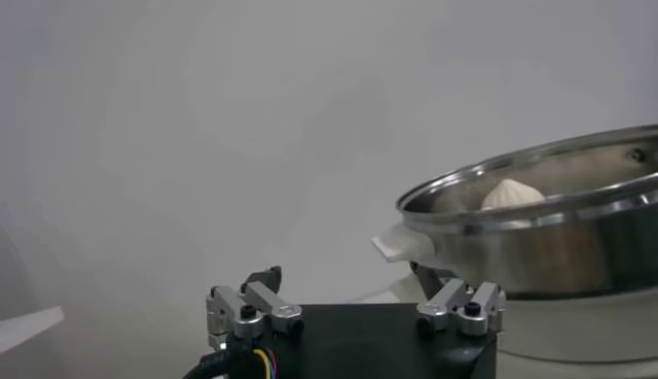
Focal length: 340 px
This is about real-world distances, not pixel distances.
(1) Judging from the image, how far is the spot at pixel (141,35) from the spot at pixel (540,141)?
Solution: 0.805 m
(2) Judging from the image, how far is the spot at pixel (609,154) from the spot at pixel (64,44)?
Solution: 0.899 m
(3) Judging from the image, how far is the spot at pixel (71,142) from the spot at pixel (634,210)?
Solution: 0.827 m
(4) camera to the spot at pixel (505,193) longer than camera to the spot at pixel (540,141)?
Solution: no
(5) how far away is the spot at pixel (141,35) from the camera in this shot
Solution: 0.628 m
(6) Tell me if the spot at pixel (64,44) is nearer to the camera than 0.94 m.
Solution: yes
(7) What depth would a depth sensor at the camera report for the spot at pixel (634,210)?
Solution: 0.216 m
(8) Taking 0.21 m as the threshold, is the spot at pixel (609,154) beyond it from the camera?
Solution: yes
